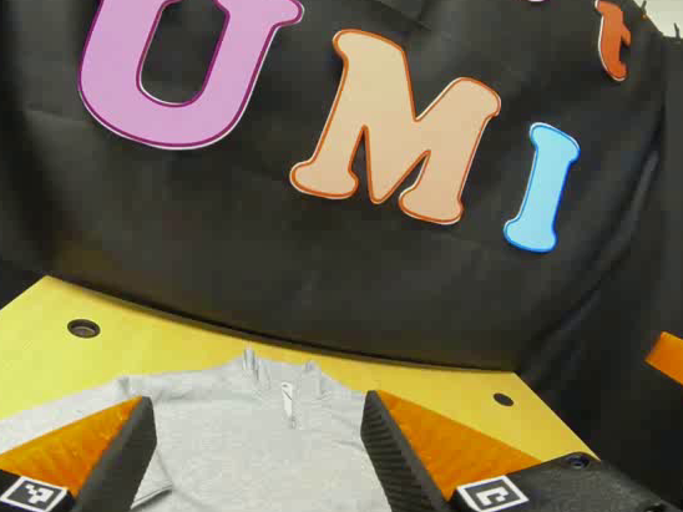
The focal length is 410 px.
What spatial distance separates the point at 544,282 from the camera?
2.609ft

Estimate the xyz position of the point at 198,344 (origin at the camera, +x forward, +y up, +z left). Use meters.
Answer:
(0.622, -0.172, 0.233)

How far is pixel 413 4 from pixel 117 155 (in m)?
0.54

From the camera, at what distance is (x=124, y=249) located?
0.58m

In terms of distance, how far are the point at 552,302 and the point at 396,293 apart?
405 mm

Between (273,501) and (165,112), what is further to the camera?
(165,112)

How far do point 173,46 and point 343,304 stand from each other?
0.55 meters

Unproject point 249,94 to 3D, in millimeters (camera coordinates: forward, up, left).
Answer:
(512, 262, 123)

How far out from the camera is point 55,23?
0.37 metres

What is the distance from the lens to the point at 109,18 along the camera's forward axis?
405 mm

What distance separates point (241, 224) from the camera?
1.994 feet

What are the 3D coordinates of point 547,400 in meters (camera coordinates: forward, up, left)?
(0.870, -0.421, -0.548)

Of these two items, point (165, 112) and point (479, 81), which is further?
point (479, 81)

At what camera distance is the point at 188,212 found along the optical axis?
22.83 inches

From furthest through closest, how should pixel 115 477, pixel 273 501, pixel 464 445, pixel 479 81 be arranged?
pixel 479 81 > pixel 273 501 > pixel 464 445 > pixel 115 477

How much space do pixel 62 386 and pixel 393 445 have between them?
47.7 centimetres

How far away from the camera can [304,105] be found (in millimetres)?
542

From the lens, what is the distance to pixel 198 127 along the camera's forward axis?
1.702 ft

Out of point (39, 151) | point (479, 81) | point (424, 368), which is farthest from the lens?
point (424, 368)

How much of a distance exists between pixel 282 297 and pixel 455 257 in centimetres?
32.4

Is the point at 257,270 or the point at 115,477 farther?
the point at 257,270

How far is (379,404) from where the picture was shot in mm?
140

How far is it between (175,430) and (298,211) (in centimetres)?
40.4
